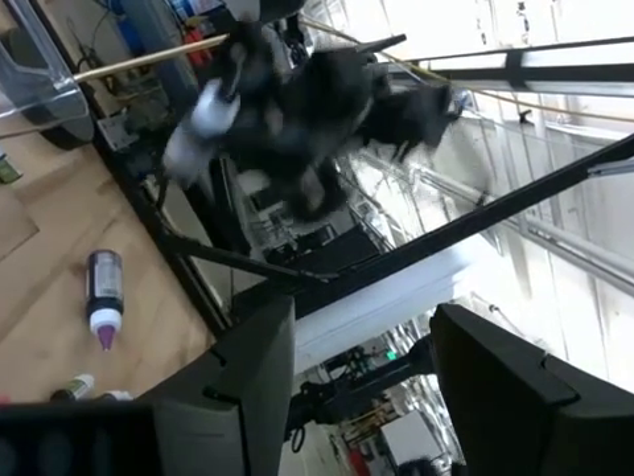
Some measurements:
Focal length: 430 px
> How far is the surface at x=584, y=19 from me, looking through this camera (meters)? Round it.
2.4 m
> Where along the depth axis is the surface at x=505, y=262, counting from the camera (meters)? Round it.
4.1 m
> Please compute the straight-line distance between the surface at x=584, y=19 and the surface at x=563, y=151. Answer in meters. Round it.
0.9 m
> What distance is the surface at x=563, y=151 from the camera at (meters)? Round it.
3.0 m
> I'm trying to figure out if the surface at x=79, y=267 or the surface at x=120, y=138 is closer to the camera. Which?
the surface at x=79, y=267
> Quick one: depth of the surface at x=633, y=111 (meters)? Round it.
2.3 m
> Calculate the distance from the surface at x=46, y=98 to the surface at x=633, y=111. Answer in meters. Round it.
2.8 m
